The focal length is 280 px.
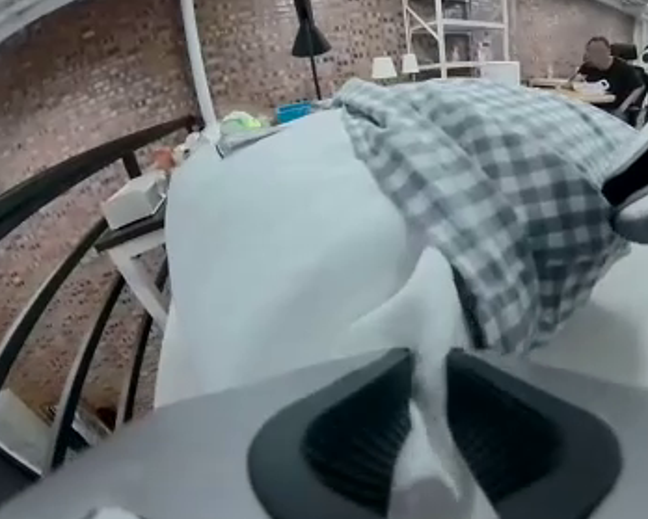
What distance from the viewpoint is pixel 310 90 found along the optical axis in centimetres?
258.6

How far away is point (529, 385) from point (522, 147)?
133mm

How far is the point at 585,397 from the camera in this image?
0.169ft

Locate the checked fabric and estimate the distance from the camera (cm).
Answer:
(505,190), 12.9 cm

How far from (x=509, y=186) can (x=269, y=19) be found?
306.8cm

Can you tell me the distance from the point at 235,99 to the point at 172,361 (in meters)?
2.824

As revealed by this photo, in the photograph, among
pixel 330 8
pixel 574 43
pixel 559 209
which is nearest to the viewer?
pixel 559 209

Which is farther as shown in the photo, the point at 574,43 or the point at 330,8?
the point at 574,43

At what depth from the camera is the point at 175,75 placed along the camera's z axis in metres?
2.309

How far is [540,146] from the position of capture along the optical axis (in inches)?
4.81

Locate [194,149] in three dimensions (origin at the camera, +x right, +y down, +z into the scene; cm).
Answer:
(-35.1, -27.1, 71.9)

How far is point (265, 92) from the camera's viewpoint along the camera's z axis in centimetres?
252.8

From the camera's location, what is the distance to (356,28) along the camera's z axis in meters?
2.321

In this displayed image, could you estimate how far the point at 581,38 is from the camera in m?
2.504

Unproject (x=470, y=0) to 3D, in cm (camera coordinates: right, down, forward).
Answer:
(153.3, -313.4, 220.1)

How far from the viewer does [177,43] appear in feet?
7.104

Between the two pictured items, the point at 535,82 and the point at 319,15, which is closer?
the point at 319,15

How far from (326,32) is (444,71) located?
1.250 meters
